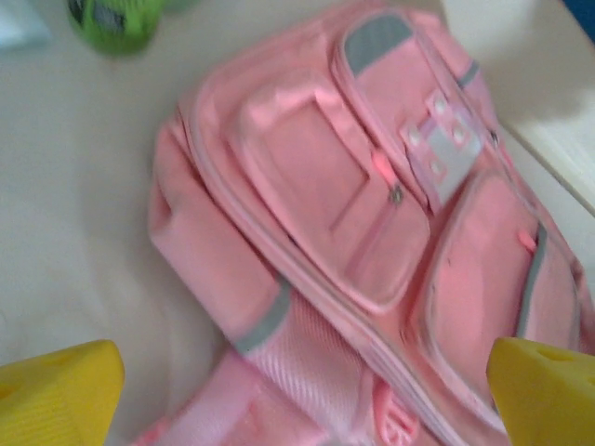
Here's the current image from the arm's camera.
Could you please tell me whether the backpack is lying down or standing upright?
The backpack is lying down on a pale surface.
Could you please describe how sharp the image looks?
Soft and rather blurry
How far does the bag @ x=372, y=232 sit from the spot at x=420, y=339? (Unit: inches) Number only.
3.0
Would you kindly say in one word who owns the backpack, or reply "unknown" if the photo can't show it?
Unknown
How far away does the spot at x=49, y=355 sit from the point where this was shot? (Unit: inches) Number only.
3.3
The bag @ x=372, y=232 farther than the spot at x=83, y=421 by? (Unit: inches) Number only.
6.6
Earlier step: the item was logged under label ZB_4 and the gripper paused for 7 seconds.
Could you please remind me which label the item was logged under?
Label ZB_4
Give the depth of the spot at x=253, y=257 relative to the camera. (Unit: inches) Number only.
7.7
